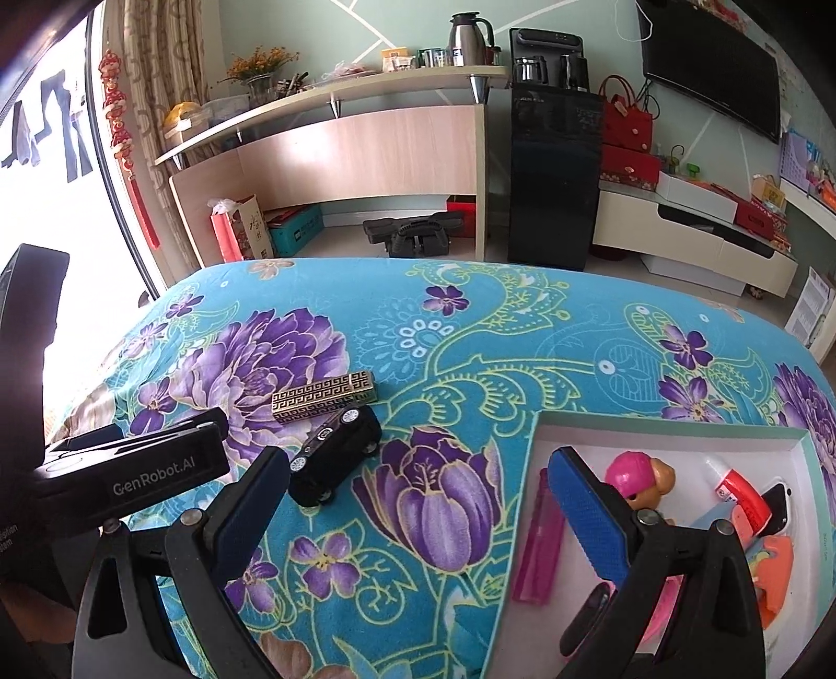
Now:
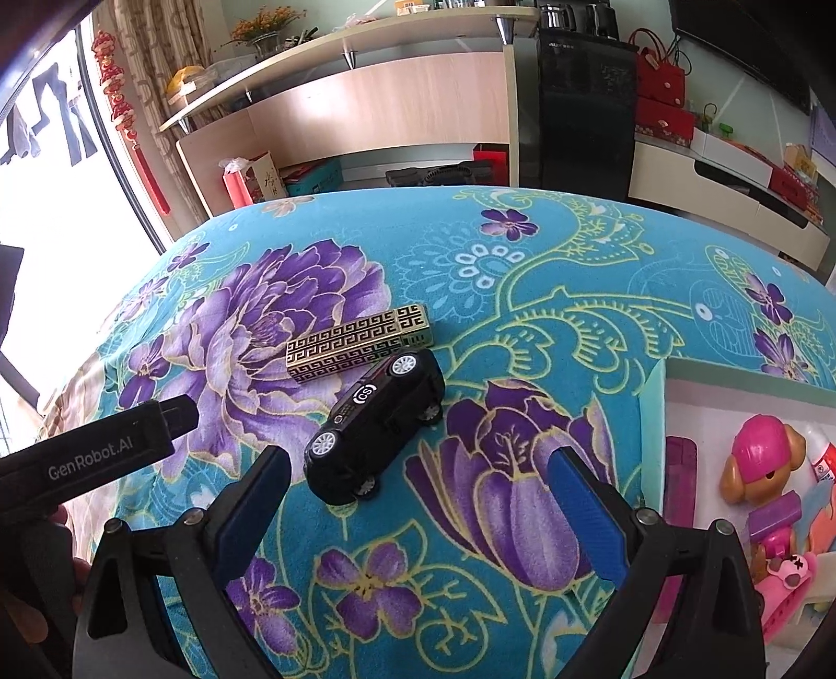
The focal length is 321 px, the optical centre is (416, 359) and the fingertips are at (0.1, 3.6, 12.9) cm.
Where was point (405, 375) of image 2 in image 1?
[350, 423]
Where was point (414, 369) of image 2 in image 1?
[357, 419]
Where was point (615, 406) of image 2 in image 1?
[508, 446]
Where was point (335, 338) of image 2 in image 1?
[307, 393]
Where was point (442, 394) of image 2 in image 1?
[379, 436]
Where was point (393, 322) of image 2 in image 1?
[348, 384]
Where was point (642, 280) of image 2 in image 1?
[551, 345]
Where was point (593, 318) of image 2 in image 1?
[500, 379]
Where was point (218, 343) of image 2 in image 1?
[217, 389]
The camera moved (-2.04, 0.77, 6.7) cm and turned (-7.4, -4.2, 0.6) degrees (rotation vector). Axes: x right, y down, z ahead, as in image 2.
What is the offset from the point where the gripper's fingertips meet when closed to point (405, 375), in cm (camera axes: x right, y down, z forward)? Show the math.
In image 1: (350, 423)
Lens distortion: too large to triangulate
Depth by eye ≈ 12.3 cm
Right of the camera = (x − centre x) × depth ÷ focal length = (405 − 416) × 12.3 ÷ 321 = -0.4 cm
Down from the camera = (y − centre y) × depth ÷ focal length = (375 − 359) × 12.3 ÷ 321 = 0.6 cm
From the fingertips = (right, down, depth) − fingertips = (-0.4, 0.6, 12.3) − (0.1, 3.6, 12.9) = (-0.5, -3.0, -0.6) cm
Between the fingers? no
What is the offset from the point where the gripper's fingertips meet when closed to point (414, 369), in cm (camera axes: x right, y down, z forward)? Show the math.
In image 1: (357, 419)
Lens distortion: small
Corrected for the turn = (357, 419) rotated by (7.4, 4.2, -0.6) degrees = (382, 377)
Shift in x = 382 − 414 = -32 px
Pixels from centre = 382 − 416 = -34 px
Depth = (focal length × move right − pixels from centre × move ahead) ÷ shift = (321 × (-2.04) − (-34) × 6.7) ÷ (-32) = (-654.84 − (-227.8)) ÷ (-32) = -427.04 ÷ (-32) = 13.3 cm
Right of the camera = (x − centre x) × depth ÷ focal length = (414 − 416) × 13.3 ÷ 321 = -0.1 cm
Down from the camera = (y − centre y) × depth ÷ focal length = (369 − 359) × 13.3 ÷ 321 = 0.4 cm
From the fingertips = (right, down, depth) − fingertips = (-0.1, 0.4, 13.3) − (0.1, 3.6, 12.9) = (-0.2, -3.2, 0.4) cm
Between the fingers? no
